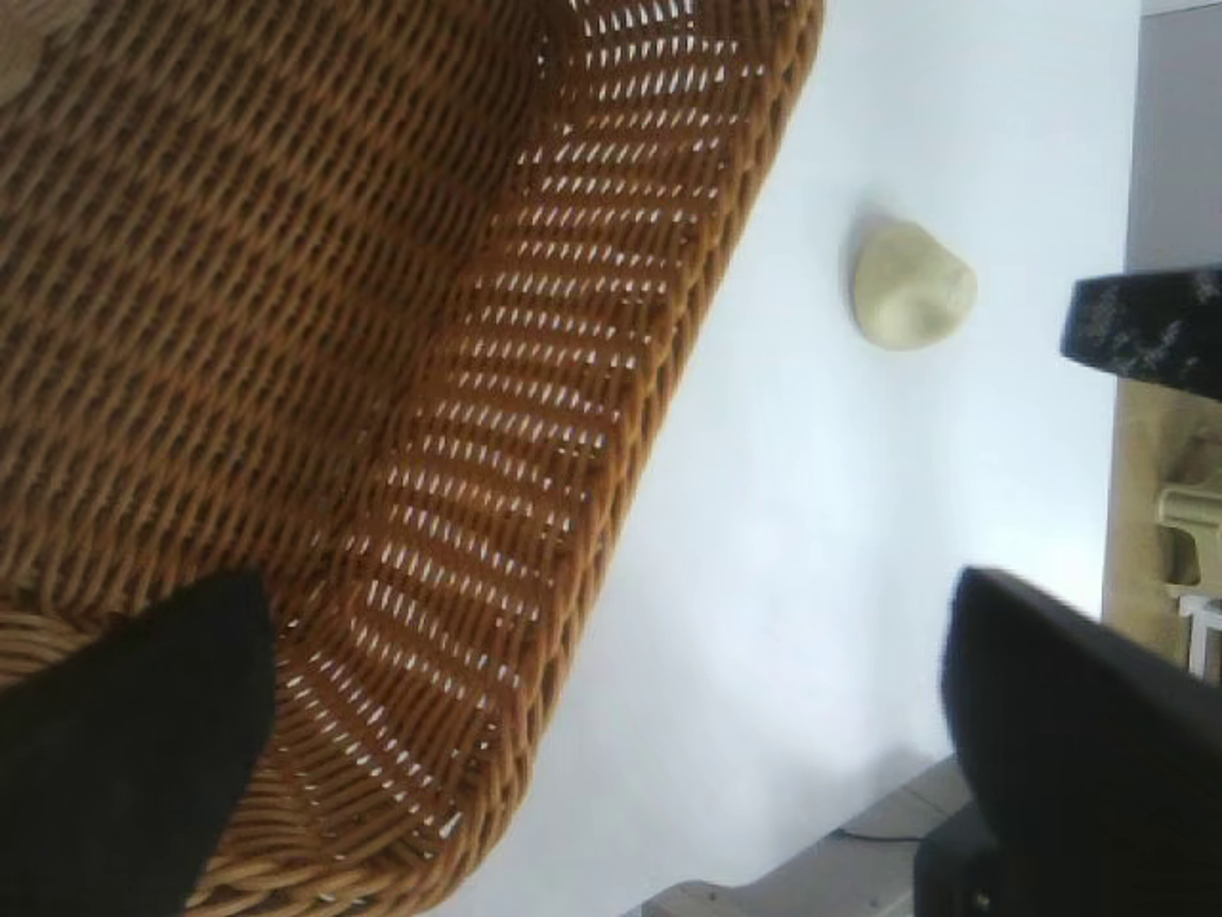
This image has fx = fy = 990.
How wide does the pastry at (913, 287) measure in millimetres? 55
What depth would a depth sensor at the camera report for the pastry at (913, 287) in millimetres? 434
